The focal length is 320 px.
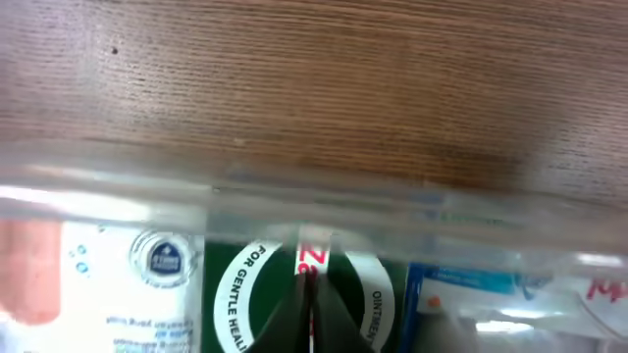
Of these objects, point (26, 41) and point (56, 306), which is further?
point (26, 41)

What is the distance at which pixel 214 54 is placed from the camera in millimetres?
137

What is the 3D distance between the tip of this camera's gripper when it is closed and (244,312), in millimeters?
25

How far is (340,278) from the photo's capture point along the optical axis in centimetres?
10.4

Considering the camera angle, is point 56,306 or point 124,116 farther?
point 124,116

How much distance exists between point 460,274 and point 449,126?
0.217 ft

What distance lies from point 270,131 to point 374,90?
0.050 meters

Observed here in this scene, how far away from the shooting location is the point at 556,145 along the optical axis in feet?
0.497

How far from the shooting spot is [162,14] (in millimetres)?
134

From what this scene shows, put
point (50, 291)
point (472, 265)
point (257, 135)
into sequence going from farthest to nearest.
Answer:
point (257, 135) > point (472, 265) > point (50, 291)

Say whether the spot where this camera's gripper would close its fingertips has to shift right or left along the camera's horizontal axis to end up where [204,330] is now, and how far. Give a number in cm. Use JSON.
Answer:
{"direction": "left", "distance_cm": 3.5}

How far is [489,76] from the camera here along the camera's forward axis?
0.473 feet

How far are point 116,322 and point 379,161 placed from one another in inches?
4.66

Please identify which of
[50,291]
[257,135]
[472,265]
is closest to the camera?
[50,291]

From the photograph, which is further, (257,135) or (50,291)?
(257,135)

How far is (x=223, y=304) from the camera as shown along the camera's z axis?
10.2 cm

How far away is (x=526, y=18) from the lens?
14.0 centimetres

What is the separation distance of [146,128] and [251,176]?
51 millimetres

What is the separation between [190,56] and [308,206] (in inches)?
3.25

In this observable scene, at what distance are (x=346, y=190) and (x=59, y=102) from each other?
0.435 ft

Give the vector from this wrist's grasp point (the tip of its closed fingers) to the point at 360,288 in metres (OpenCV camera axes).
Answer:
(0.016, 0.004, 0.011)

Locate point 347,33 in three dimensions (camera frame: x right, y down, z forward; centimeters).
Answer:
(1.4, -6.3, 13.9)

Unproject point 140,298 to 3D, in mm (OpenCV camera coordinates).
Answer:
(-57, 39, 102)

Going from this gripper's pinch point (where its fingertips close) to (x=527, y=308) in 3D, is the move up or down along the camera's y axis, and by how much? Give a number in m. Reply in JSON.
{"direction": "down", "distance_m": 0.018}

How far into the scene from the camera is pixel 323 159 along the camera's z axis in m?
0.147

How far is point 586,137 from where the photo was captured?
152 millimetres

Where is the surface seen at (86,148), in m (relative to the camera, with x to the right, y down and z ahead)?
(-0.101, -0.013, 0.140)
